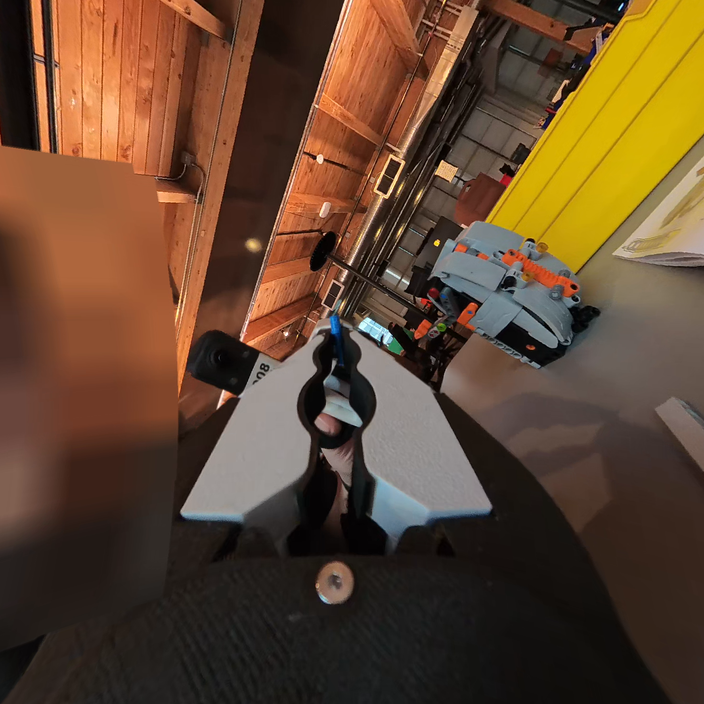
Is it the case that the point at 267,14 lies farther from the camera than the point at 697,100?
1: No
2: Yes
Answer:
2: Yes
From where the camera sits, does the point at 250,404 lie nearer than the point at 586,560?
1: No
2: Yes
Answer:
1: No
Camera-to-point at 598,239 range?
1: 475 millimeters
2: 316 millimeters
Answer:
2: 316 millimeters
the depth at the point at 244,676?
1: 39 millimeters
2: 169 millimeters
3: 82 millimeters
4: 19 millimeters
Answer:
1: 39 millimeters
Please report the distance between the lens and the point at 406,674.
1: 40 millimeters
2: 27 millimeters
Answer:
1: 40 millimeters
